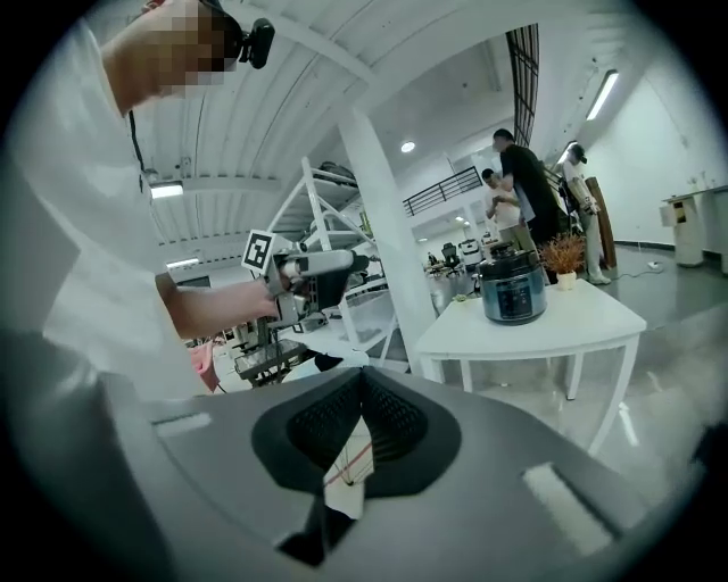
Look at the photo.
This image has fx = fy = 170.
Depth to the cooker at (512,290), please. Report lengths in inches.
18.5
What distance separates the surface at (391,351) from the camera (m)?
1.788
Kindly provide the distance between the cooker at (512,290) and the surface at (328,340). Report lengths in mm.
1435
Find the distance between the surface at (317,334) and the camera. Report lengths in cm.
178.9
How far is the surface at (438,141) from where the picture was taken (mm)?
4962
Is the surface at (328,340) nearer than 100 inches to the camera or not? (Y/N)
Y
